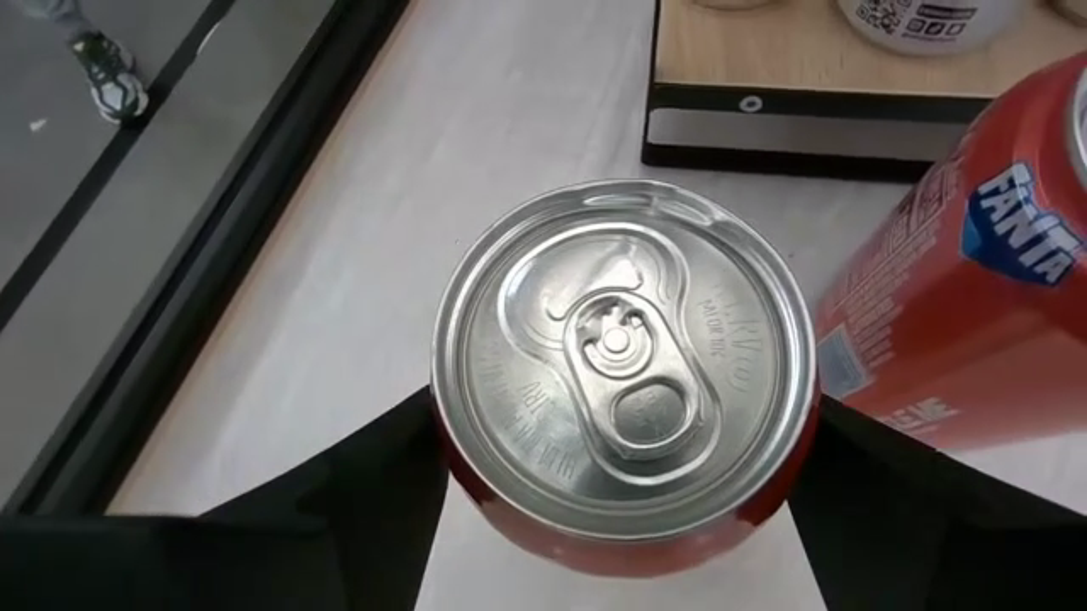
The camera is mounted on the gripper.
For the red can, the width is 56 millimetres.
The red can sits 79 millimetres from the camera.
